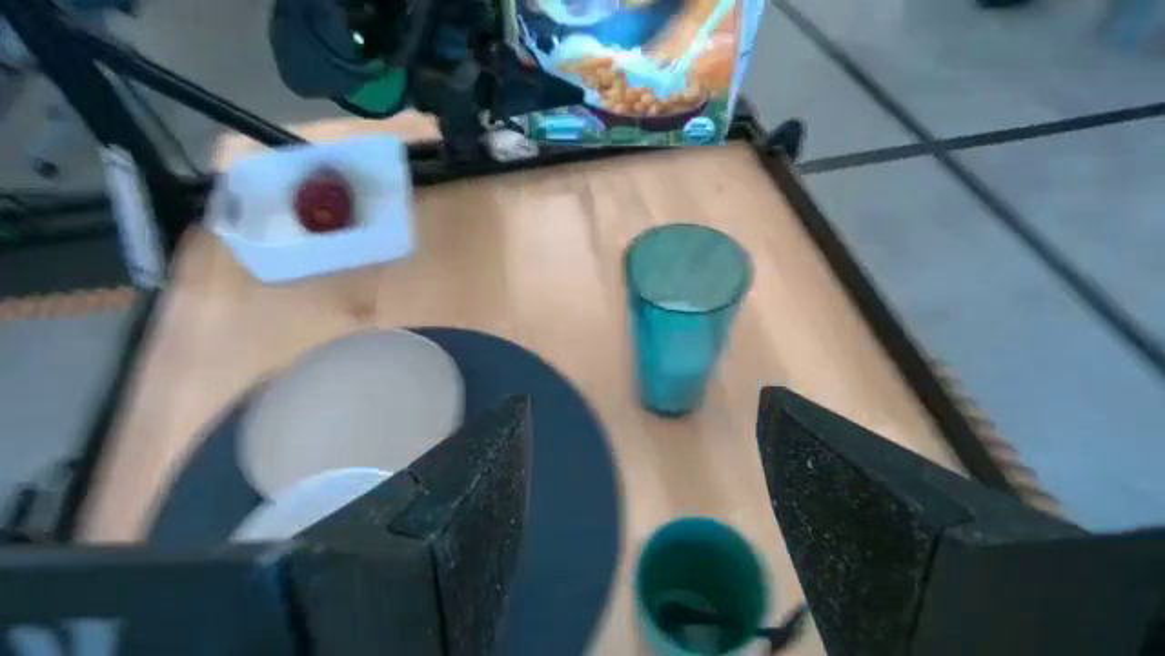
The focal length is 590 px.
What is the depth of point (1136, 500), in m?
1.315
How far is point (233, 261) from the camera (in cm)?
68.3
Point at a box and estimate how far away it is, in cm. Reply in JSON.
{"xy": [652, 53], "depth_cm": 44.7}
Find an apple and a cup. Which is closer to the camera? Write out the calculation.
Apple: at (324, 201), depth ~ 65.1 cm
Cup: at (685, 263), depth ~ 44.3 cm
Depths: 44.3 < 65.1
Closer: cup
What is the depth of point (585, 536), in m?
0.453
